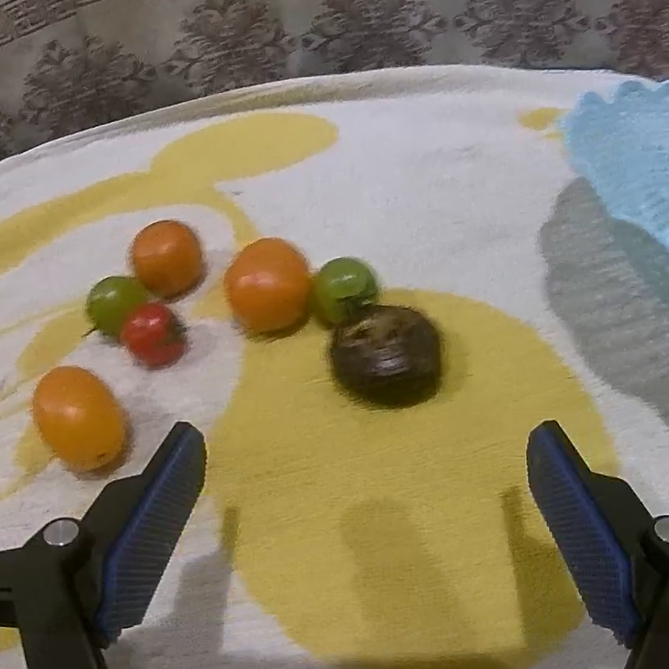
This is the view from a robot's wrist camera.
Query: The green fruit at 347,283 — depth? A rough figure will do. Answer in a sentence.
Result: Along the camera's viewing axis, the green fruit at 347,283 is 8 inches out.
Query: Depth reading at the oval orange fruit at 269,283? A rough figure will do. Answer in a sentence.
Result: The oval orange fruit at 269,283 sits 8 inches from the camera.
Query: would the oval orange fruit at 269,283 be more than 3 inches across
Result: No.
